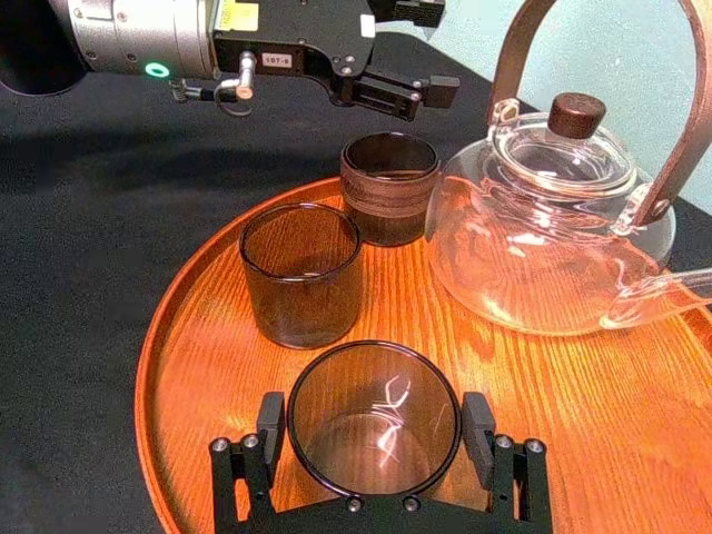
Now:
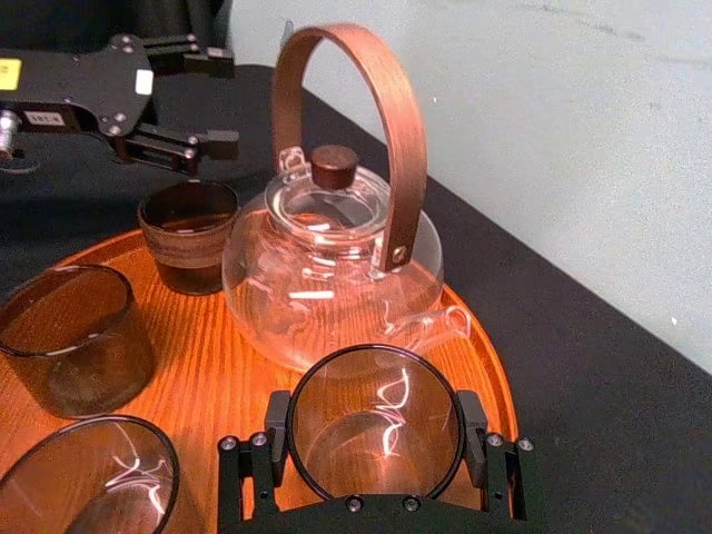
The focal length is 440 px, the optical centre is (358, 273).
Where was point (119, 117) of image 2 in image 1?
[349, 58]
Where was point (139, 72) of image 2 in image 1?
[363, 17]
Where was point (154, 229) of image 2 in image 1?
[360, 175]
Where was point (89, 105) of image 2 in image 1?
[321, 46]
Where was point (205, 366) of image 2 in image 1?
[404, 313]
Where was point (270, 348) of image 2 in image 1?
[476, 300]
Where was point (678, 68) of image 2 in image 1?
out of view
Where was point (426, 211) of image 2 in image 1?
hidden
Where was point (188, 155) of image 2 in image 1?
[414, 98]
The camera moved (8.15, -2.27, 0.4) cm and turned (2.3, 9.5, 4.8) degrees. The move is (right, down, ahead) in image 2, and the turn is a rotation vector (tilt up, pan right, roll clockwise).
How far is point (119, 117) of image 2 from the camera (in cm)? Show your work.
Same point in image 1: (349, 58)
Lens distortion: small
Corrected for the turn = (349, 58) rotated by (-2.3, -9.5, -4.8) degrees = (259, 80)
Disparity in x = 259 - 119 = 140 px
Pixels from centre = 259 - 358 = -99 px
Depth = (focal length * move right - pixels from centre * move ahead) / disparity = (440 * 8.15 - (-99) * 0.4) / 140 = (3586 - (-39.6)) / 140 = 3625.6 / 140 = 25.9 cm
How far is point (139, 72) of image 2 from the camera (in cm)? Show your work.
Same point in image 1: (363, 17)
Lens distortion: small
Corrected for the turn = (363, 17) rotated by (-2.3, -9.5, -4.8) degrees = (270, 40)
Disparity in x = 270 - 139 = 131 px
Pixels from centre = 270 - 358 = -88 px
Depth = (focal length * move right - pixels from centre * move ahead) / disparity = (440 * 8.15 - (-88) * 0.4) / 131 = (3586 - (-35.2)) / 131 = 3621.2 / 131 = 27.6 cm
